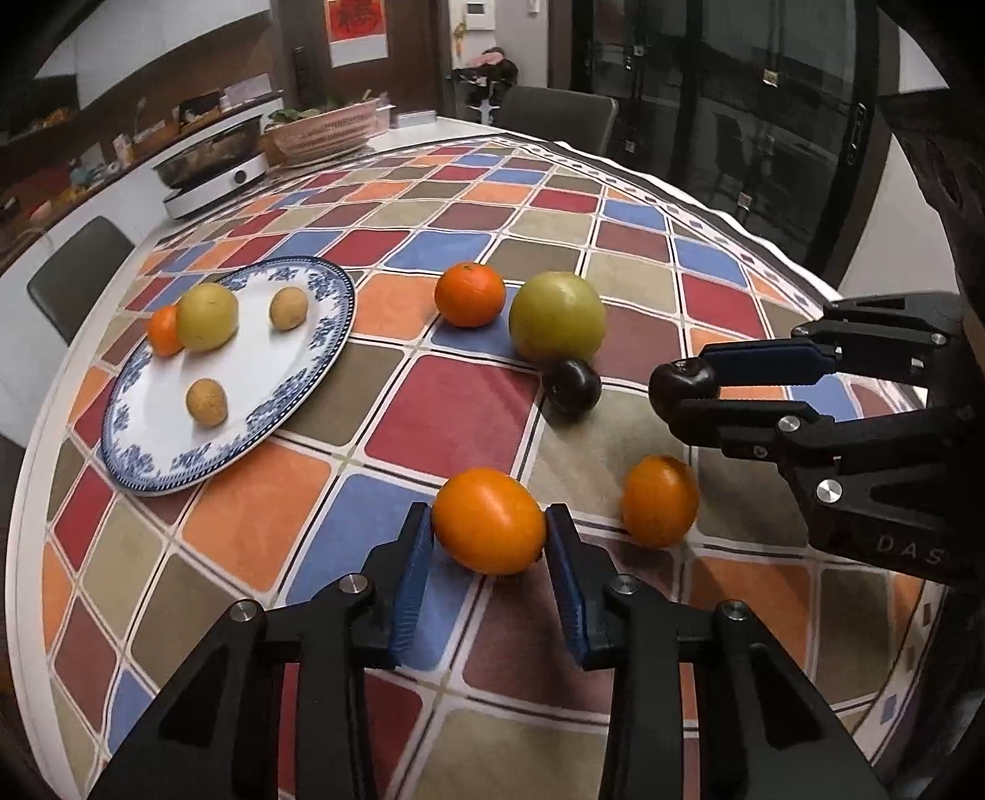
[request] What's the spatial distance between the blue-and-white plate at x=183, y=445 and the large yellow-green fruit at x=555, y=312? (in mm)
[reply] ~211 mm
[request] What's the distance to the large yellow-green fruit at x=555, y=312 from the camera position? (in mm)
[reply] ~165 mm
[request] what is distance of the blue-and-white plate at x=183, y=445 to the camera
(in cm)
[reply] ~16.1 cm
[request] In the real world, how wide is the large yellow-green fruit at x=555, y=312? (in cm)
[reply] ~4.7 cm
